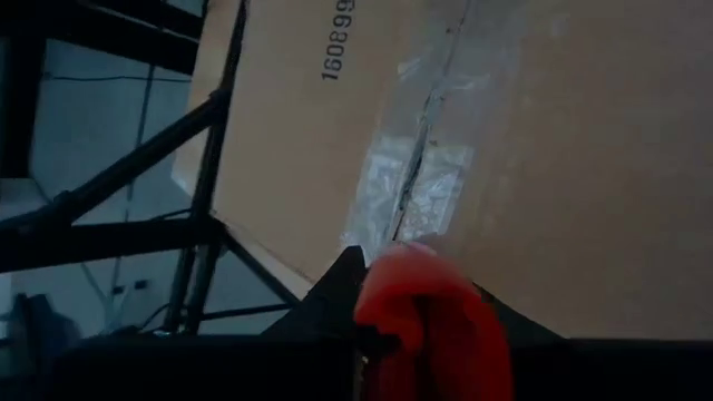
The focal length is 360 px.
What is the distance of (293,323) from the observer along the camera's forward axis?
61mm

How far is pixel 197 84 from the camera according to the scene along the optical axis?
22.97 inches

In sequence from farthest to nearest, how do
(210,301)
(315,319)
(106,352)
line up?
(210,301)
(315,319)
(106,352)

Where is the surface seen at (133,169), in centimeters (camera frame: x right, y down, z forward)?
(-26.2, -3.7, 41.4)

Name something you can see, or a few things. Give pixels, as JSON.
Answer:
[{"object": "clear tape strip", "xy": [419, 183]}, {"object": "printed number", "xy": [341, 38]}]

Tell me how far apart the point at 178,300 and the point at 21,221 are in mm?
286

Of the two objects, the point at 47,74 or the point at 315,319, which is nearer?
the point at 315,319

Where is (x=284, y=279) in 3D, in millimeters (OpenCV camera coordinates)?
(-101, 103, 481)

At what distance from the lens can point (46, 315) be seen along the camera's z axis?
1.846m

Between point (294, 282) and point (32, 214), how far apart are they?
28.9cm

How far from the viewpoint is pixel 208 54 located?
0.560 m

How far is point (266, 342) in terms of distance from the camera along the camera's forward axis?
3.6 cm

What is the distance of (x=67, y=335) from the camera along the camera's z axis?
181.9 cm

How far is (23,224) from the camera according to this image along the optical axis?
365mm

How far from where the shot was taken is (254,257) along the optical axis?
1.699 feet

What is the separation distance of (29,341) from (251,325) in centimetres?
187.4

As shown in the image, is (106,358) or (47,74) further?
(47,74)

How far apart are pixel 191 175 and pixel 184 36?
398mm
